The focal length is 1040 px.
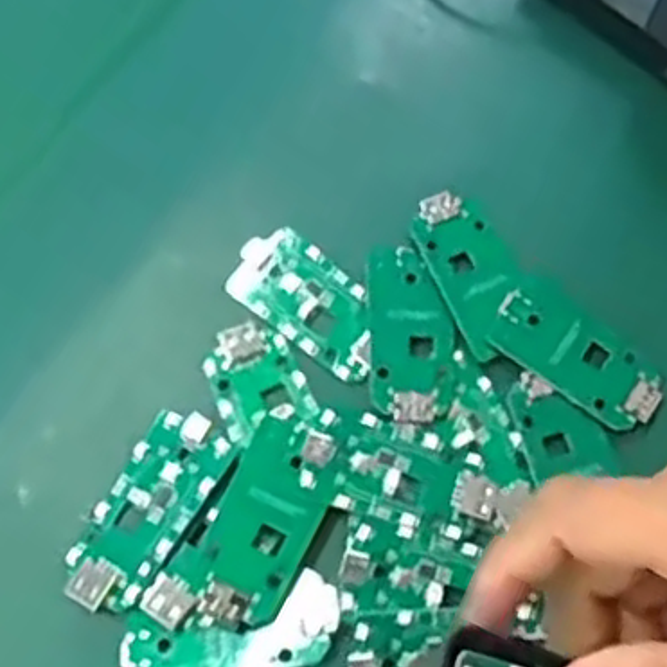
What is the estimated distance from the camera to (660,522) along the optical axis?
242 millimetres

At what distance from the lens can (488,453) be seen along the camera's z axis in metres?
0.356

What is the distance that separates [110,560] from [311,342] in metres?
0.094

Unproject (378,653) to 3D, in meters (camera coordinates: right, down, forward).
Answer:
(0.015, 0.098, 0.333)

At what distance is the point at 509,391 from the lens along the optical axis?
36.0 centimetres

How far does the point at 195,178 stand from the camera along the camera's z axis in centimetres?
50.8

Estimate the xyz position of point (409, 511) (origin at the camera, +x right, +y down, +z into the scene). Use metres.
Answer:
(0.025, 0.057, 0.345)

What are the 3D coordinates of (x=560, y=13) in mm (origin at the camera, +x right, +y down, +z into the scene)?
(91, -130, 407)

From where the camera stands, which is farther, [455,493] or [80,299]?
[80,299]

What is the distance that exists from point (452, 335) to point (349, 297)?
3.9 cm

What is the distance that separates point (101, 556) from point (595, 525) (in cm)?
16.7

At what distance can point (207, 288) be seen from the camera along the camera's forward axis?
1.246ft

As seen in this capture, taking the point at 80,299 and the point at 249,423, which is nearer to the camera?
the point at 249,423

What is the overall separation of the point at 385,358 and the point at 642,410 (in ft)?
0.300

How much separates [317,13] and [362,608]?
26.8cm

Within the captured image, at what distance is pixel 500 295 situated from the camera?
0.369m

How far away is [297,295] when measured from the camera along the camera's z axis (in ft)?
1.228

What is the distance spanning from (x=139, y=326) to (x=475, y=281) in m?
0.118

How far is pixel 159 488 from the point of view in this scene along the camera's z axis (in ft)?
1.154

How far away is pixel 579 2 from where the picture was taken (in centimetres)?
39.8
